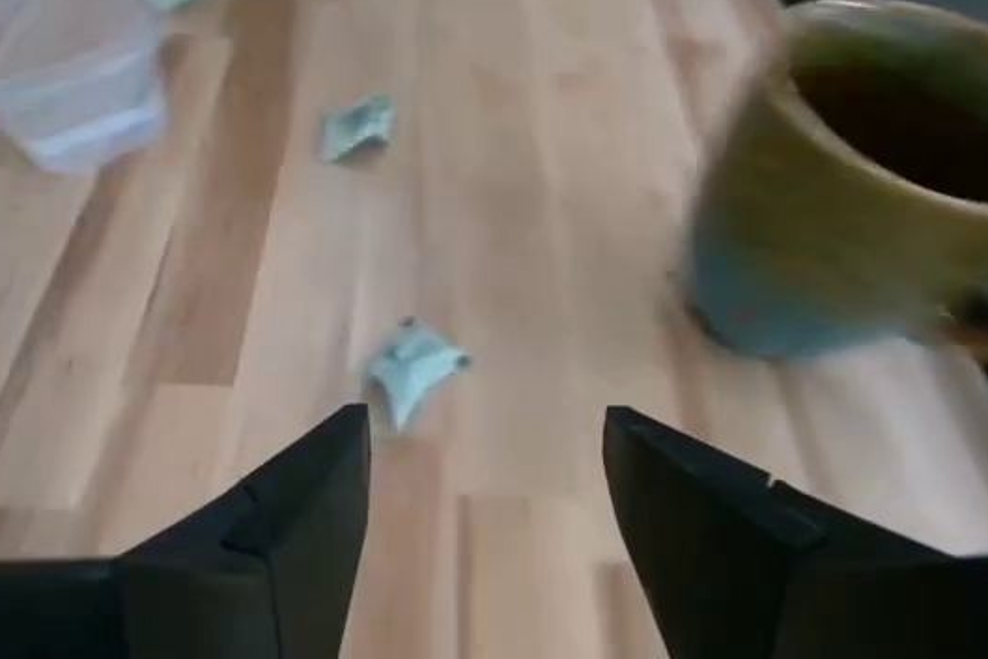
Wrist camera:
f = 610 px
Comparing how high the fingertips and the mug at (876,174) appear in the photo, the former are lower.
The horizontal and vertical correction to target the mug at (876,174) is 107 mm right and 37 mm up.
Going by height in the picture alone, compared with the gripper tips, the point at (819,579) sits lower.
